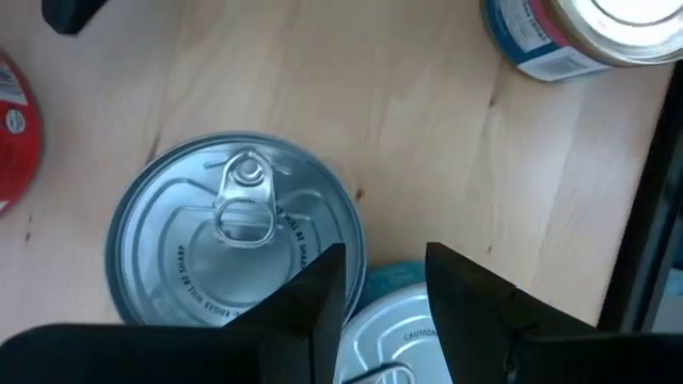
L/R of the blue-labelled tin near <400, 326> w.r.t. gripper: Right.
